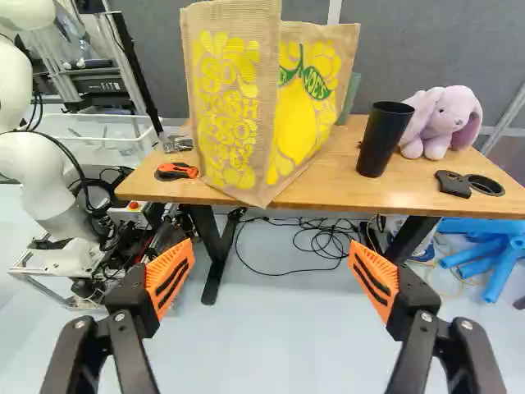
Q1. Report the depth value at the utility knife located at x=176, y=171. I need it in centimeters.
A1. 47.1 cm

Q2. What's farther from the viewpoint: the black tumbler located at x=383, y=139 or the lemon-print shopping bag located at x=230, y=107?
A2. the black tumbler

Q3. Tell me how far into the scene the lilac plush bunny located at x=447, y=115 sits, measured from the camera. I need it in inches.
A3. 19.7 in

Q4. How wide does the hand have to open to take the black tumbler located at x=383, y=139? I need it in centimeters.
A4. 8.0 cm

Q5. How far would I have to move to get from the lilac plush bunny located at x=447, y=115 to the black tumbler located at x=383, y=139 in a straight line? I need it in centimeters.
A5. 22.8 cm

